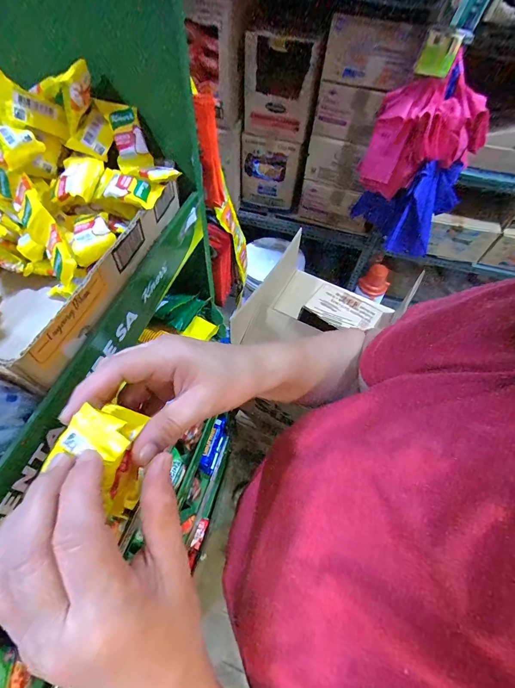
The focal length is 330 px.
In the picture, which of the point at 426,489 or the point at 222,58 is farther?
the point at 222,58

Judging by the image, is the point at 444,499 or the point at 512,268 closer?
the point at 444,499

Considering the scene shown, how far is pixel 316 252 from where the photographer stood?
1479 millimetres

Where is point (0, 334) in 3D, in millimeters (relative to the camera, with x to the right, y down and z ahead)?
(-245, -9, 319)

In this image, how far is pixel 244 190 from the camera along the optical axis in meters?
1.385

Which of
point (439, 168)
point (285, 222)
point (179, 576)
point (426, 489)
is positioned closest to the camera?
point (179, 576)

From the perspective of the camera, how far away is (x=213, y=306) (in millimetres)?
564

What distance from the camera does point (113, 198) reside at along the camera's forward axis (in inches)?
12.51

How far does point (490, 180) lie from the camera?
107.2 centimetres

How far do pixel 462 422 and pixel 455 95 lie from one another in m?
0.959

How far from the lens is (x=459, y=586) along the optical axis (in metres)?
0.168

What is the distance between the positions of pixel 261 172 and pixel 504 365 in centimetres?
130.1

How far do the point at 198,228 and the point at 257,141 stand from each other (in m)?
0.976

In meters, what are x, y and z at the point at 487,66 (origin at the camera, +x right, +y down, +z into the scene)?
(0.599, -0.722, 0.872)

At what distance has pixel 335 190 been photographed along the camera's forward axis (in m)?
1.267

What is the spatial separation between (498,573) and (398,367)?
153 millimetres

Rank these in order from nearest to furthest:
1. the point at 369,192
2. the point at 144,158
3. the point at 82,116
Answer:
the point at 82,116
the point at 144,158
the point at 369,192

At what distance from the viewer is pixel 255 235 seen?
1.549 m

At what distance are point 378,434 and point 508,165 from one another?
121.2cm

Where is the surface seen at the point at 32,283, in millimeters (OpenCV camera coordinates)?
(-235, -63, 348)

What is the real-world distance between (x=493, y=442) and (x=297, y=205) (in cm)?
135.8

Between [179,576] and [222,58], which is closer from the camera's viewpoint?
[179,576]

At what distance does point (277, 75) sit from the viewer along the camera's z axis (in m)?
1.030
